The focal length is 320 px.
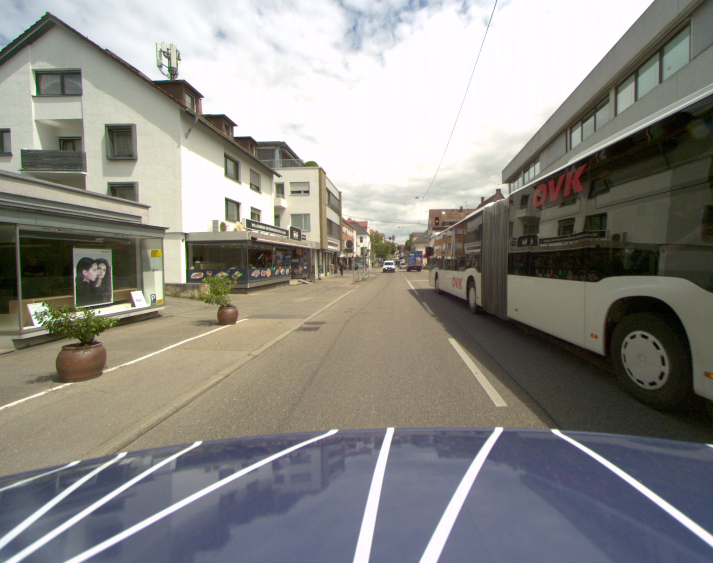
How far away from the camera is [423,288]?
18938 millimetres

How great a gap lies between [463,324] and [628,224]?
13.6ft

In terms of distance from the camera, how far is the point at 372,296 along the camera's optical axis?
16.0 metres

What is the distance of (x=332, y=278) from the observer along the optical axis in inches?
1285

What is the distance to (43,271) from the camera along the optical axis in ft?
31.9

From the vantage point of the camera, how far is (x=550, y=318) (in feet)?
15.1

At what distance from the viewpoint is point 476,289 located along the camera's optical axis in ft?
28.0

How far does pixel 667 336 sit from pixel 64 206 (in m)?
10.6

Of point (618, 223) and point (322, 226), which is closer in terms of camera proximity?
point (618, 223)

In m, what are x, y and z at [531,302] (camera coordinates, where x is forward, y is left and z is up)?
(5.22, -3.02, -0.37)

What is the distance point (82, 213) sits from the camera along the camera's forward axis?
318 inches

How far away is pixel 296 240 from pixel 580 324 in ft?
70.1

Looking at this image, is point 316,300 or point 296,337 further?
point 316,300

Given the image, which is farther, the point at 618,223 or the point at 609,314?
the point at 618,223

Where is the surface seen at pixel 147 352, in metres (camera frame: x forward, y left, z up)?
(6.60, 3.88, -1.33)

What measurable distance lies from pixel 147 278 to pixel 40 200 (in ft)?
8.95

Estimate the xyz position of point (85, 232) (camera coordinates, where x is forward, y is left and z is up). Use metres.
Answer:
(7.31, 5.54, 1.03)

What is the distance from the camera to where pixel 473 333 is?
23.3ft

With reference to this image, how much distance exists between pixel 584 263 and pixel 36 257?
14.3m

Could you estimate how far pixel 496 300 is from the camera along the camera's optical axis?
22.6 feet

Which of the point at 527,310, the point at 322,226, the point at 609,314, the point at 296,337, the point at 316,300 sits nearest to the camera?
the point at 609,314

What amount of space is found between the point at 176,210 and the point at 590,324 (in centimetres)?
1703

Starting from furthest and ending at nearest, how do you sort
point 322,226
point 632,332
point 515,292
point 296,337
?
1. point 322,226
2. point 296,337
3. point 515,292
4. point 632,332
